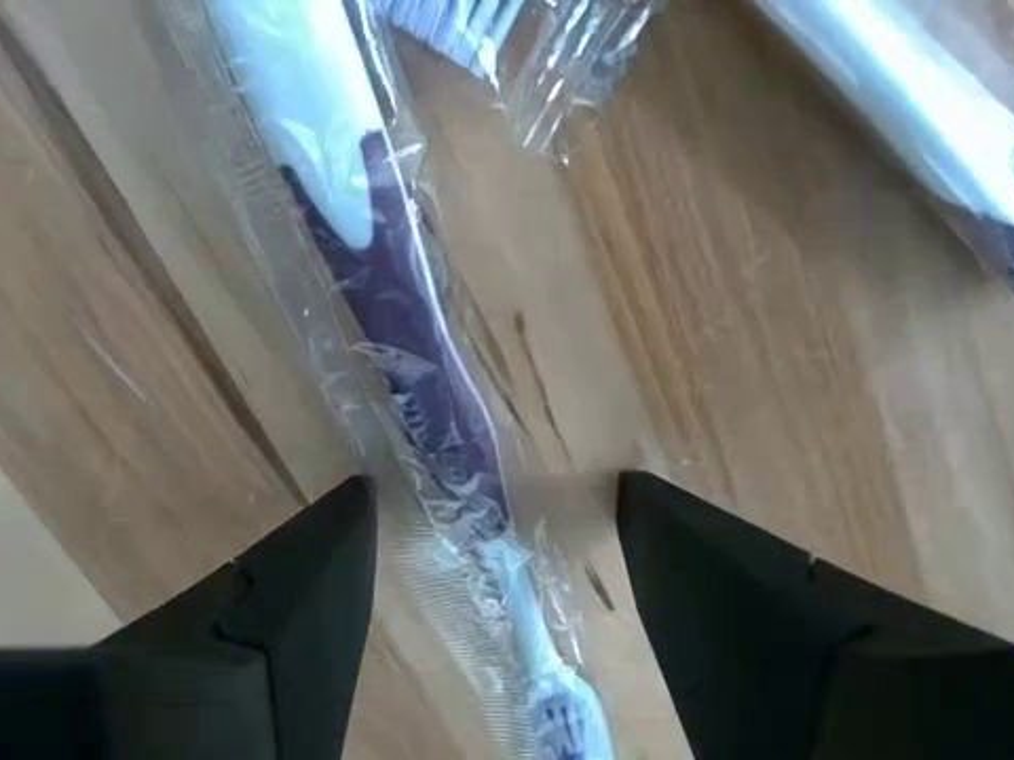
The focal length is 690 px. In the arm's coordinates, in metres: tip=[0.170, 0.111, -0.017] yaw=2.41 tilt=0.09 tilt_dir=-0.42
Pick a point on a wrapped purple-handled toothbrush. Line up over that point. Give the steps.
Wrapped purple-handled toothbrush: at (429, 423)
Where the gripper would land: (515, 496)
Error right in the picture: about -0.013 m
Error up in the picture: about 0.015 m
Picture right, in the arm's axes = (cos(yaw), sin(yaw)) = (cos(2.41), sin(2.41)) = (-0.744, 0.668)
Picture up, in the arm's axes = (-sin(yaw), cos(yaw)) = (-0.668, -0.744)
Move = error right * picture right + error up * picture up = -0.013 * (-0.744, 0.668) + 0.015 * (-0.668, -0.744) = (0.000, -0.020) m
Target = tip + move = (0.170, 0.111) + (0.000, -0.020) = (0.170, 0.091) m
Length of the move = sqrt(0.000^2 + (-0.020)^2) = 0.02000 m
Lined up before moving (within 0.02 m)? 0.02000 >= 0.02, so no
